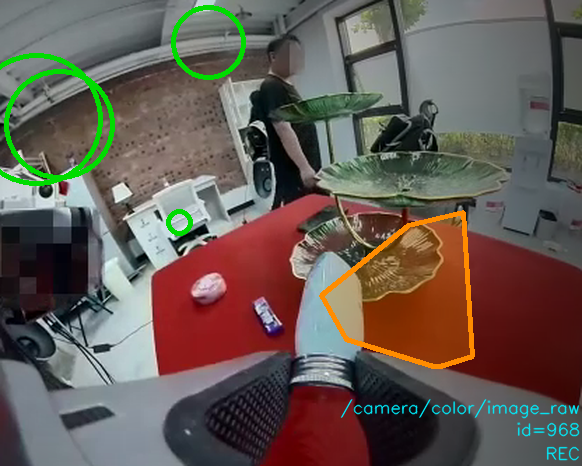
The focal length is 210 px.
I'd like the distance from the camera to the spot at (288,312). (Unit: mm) About 317 mm.
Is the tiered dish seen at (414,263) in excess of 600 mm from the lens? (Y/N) N.
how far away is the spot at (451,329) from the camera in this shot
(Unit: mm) Somewhere near 203 mm.
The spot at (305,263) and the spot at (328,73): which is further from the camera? The spot at (328,73) is farther.
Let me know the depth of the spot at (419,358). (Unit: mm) I'd say 190 mm.
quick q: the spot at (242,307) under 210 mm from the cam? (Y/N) N.
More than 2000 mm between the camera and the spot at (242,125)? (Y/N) Y.
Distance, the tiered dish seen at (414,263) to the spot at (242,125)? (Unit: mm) 3384 mm
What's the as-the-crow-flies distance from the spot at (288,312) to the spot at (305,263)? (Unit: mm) ~85 mm
